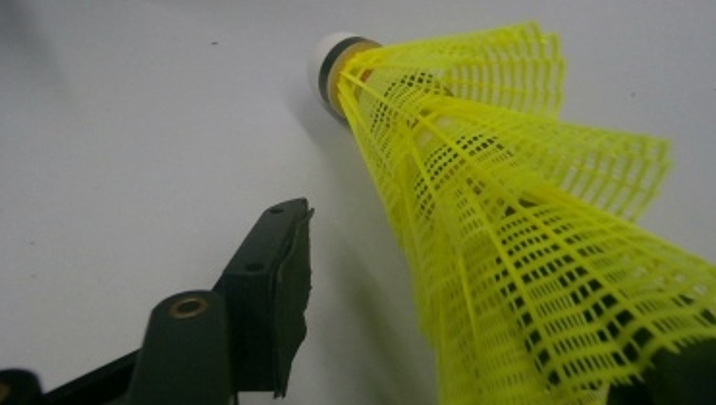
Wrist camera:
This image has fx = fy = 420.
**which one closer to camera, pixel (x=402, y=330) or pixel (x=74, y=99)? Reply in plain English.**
pixel (x=402, y=330)

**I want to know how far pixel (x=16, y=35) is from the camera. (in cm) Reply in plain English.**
Maybe 18 cm.

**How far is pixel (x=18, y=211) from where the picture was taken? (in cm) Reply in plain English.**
I'd say 13 cm.

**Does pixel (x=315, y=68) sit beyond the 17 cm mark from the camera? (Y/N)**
N

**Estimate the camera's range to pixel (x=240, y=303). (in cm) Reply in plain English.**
It's roughly 7 cm from the lens.

